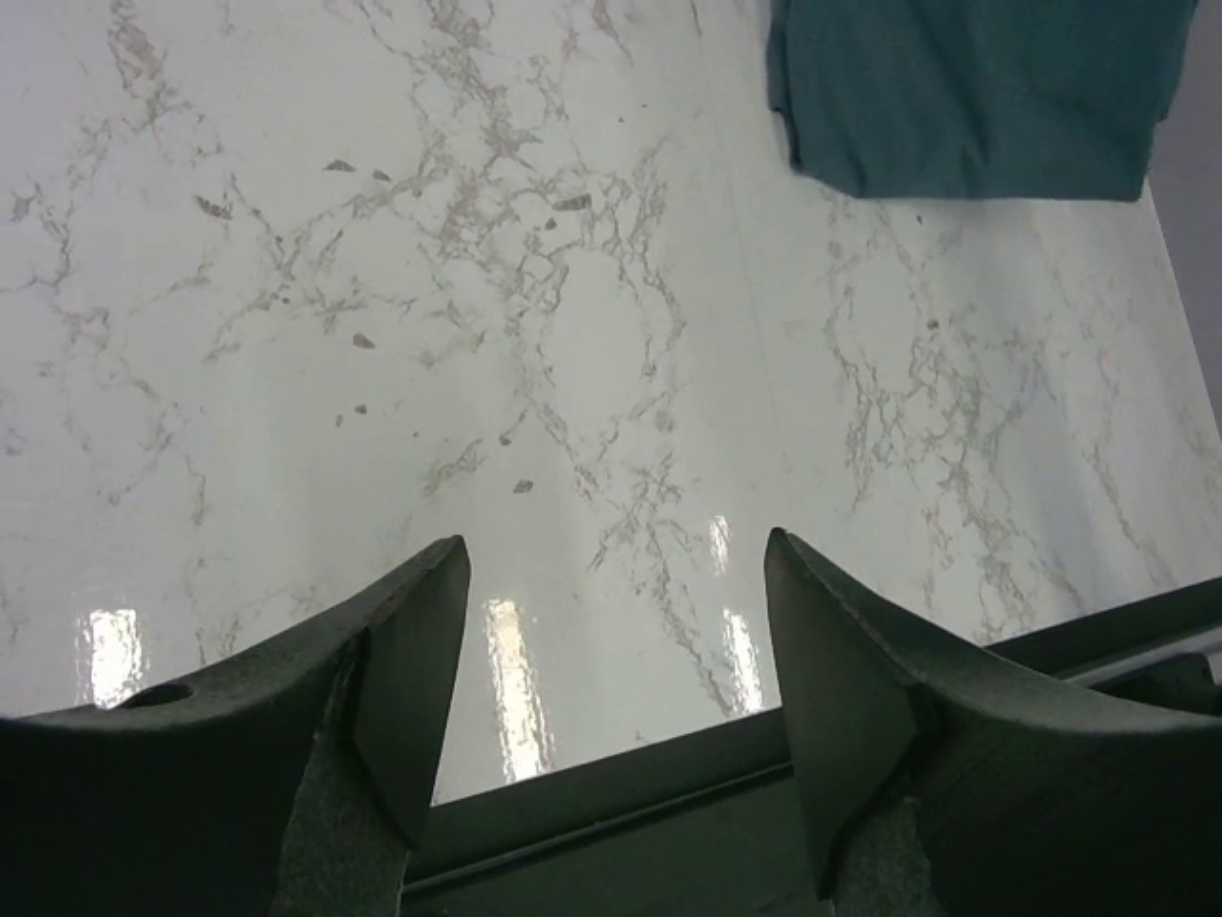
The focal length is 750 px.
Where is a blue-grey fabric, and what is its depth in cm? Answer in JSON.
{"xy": [905, 96], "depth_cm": 48.3}
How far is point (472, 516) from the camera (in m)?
0.36
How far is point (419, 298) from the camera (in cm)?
37.5
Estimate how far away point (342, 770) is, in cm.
8.5
